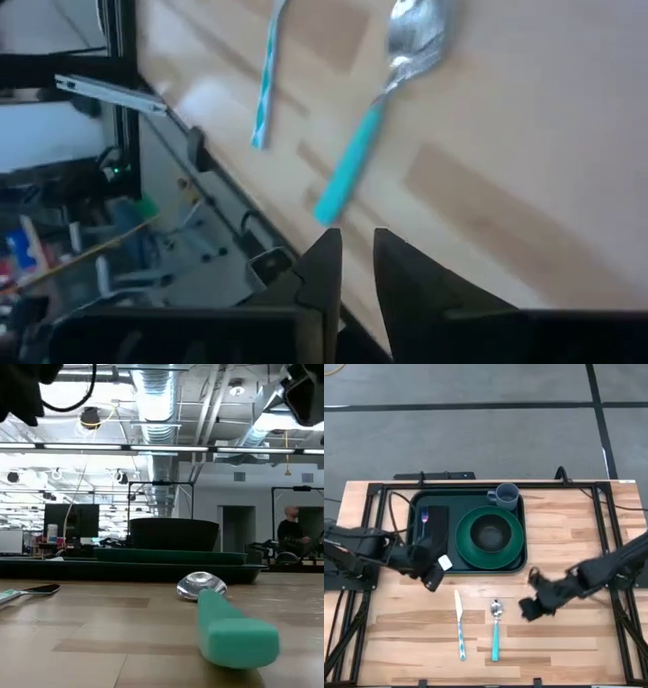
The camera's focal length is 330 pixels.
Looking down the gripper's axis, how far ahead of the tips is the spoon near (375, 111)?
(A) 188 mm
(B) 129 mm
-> B
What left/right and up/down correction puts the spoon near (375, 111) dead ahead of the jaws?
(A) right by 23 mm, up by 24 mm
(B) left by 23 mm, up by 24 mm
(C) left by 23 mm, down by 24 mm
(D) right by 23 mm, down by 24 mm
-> A
